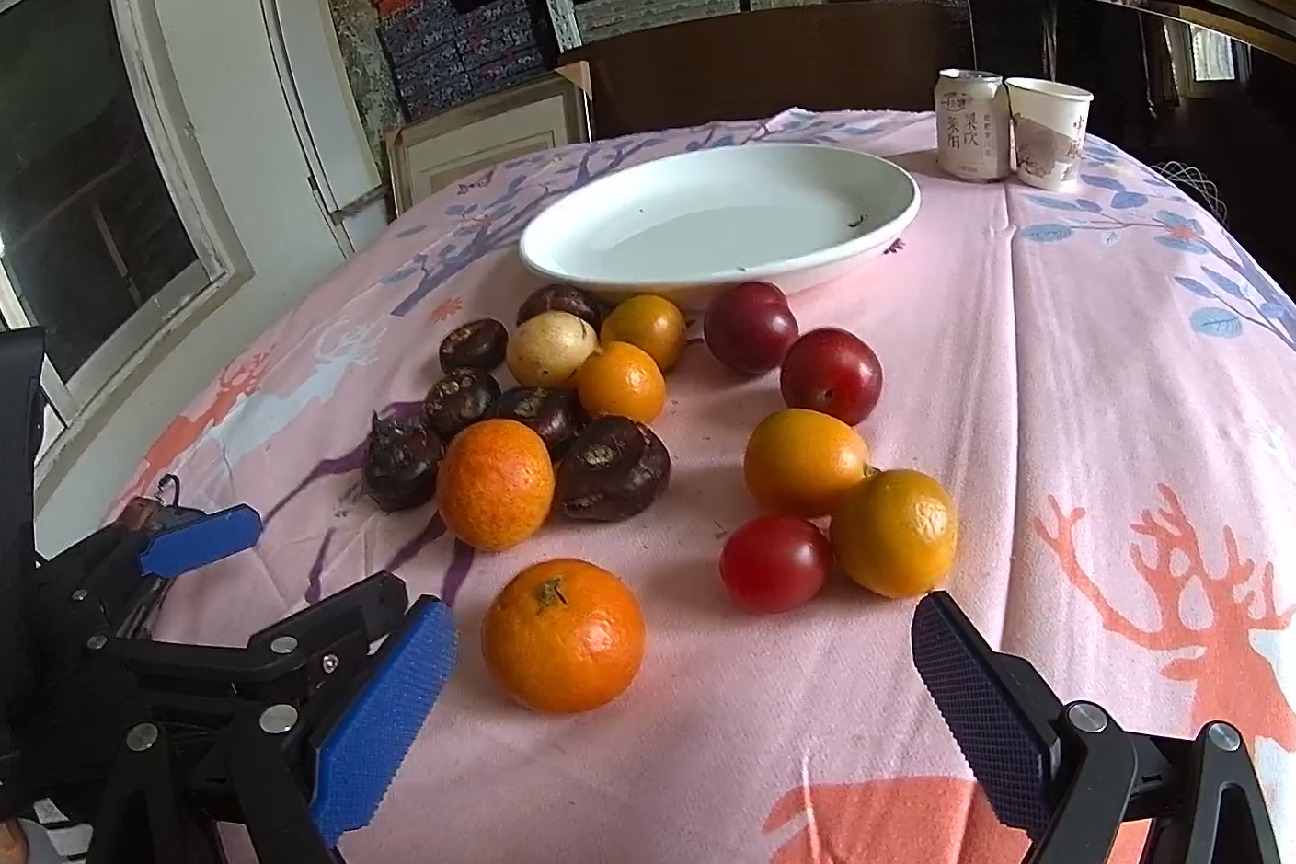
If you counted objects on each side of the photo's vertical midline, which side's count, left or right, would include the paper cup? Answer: right
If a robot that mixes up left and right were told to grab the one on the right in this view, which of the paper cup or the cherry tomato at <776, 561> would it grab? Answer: the cherry tomato
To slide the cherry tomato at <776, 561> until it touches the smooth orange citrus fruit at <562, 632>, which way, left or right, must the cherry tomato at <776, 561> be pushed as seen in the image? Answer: left
